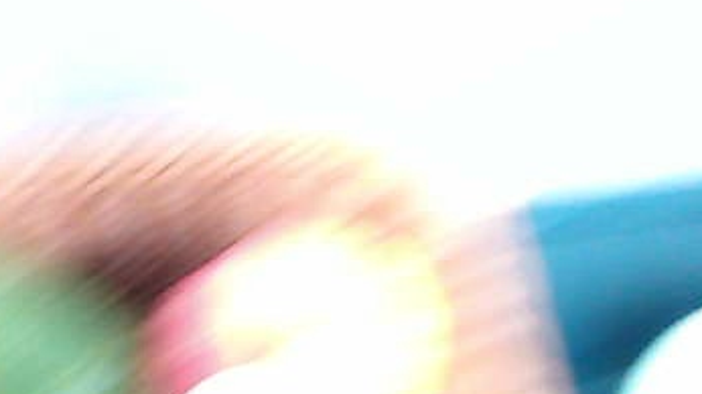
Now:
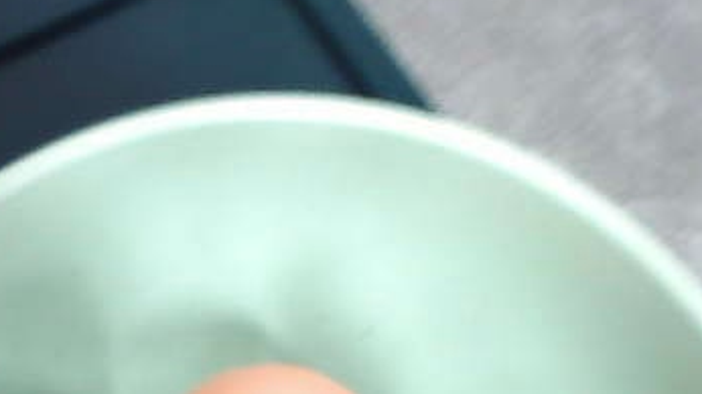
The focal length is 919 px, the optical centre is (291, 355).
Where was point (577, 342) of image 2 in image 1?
out of view
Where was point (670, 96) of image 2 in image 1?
out of view
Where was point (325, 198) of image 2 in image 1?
out of view
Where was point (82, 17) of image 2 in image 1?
out of view
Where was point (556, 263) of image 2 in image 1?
out of view
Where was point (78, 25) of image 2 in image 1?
out of view
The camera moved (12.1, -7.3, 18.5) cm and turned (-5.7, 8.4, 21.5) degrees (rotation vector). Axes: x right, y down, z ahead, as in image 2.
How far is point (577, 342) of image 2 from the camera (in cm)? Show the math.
Same point in image 1: out of view, so can't triangulate
Depth by eye ≈ 14.7 cm
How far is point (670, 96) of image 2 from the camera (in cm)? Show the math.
Same point in image 1: out of view, so can't triangulate
Depth by eye ≈ 21.9 cm
